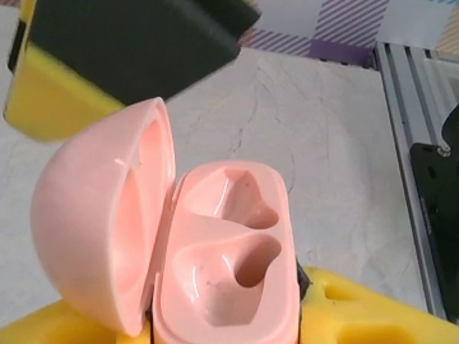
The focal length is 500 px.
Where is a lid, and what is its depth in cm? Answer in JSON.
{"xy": [102, 190], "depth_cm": 6.4}
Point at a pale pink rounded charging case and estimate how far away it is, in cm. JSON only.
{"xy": [202, 251], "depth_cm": 7.5}
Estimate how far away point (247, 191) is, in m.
0.09
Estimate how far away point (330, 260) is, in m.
0.43
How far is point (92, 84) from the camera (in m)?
0.13
